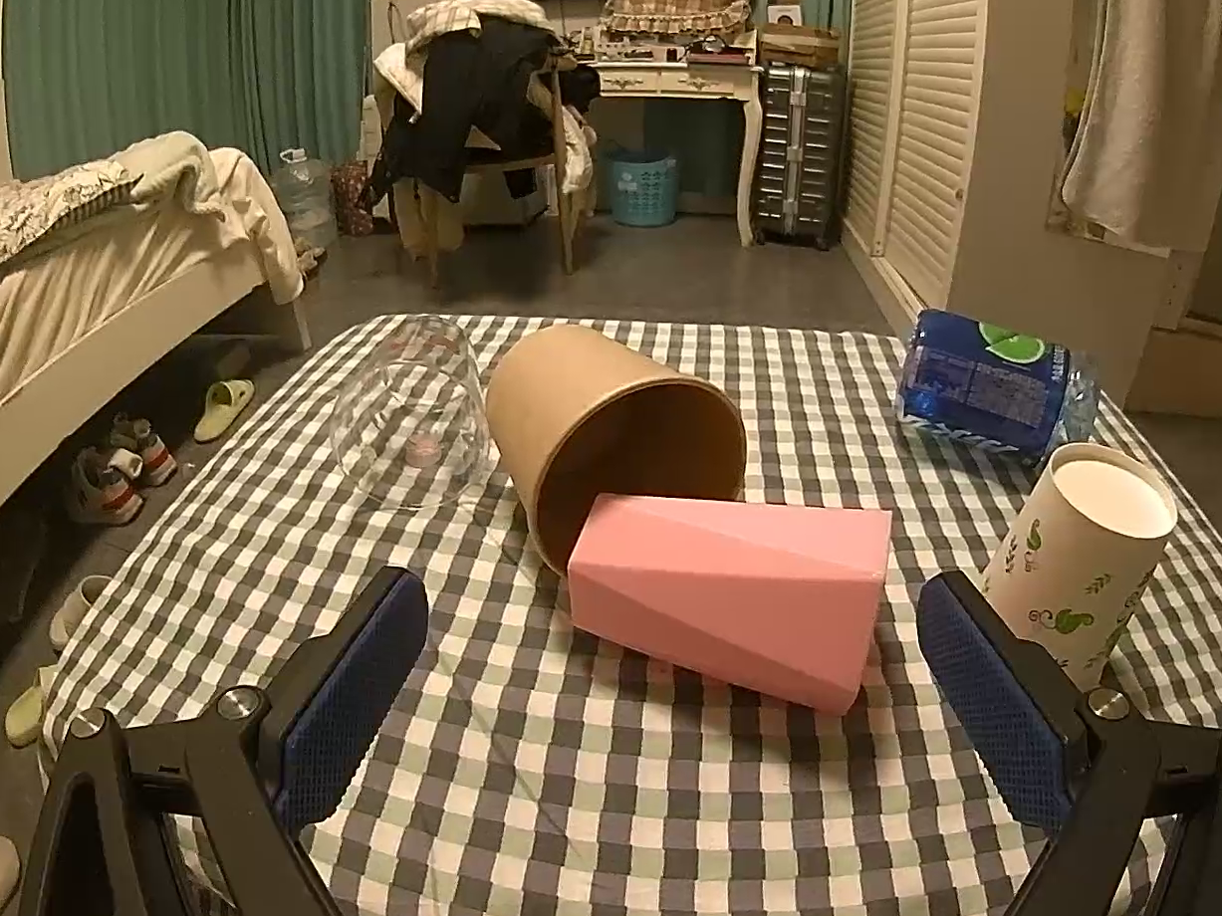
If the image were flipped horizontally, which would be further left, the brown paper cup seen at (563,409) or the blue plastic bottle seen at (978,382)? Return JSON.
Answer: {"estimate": "the blue plastic bottle"}
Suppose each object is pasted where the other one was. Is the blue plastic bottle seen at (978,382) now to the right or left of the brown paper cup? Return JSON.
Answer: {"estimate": "left"}
